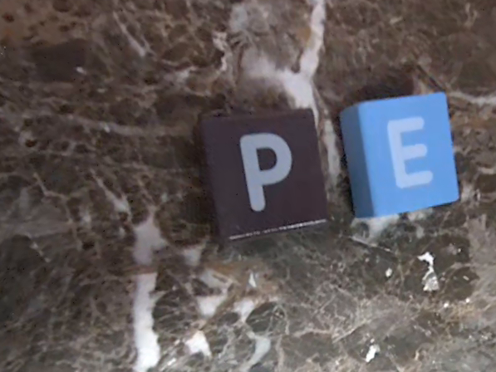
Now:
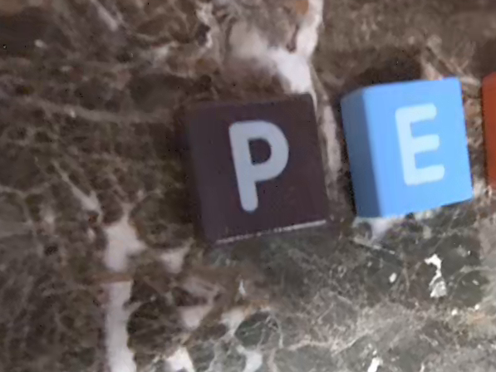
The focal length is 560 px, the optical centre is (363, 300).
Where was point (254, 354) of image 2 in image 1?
[263, 339]
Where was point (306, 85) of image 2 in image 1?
[309, 101]
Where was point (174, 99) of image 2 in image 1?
[193, 115]
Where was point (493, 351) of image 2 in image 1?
[484, 341]
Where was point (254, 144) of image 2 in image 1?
[262, 153]
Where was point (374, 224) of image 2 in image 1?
[371, 224]
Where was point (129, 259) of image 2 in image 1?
[154, 254]
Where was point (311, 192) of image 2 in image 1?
[313, 195]
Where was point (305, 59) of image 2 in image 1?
[308, 78]
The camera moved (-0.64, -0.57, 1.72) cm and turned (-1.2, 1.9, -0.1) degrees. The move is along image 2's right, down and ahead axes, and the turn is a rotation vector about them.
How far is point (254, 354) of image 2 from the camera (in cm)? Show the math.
Match in image 1: (263, 339)
Lens distortion: small
Corrected for the turn = (263, 339) rotated by (1.2, -1.9, 0.1) degrees = (244, 327)
Disparity in y = 327 - 354 = -27 px
Pixels from centre = 327 - 300 = 27 px
Depth = (focal length × move down - pixels from centre × move ahead) / disparity = (560 × (-0.57) - 27 × 1.72) / (-27) = (-319.2 - 46.44) / (-27) = -365.64 / (-27) = 13.5 cm
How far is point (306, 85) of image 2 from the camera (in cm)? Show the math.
Match in image 1: (309, 101)
Lens distortion: small, but non-square pixels can throw off triangulation
Depth ≈ 14.2 cm
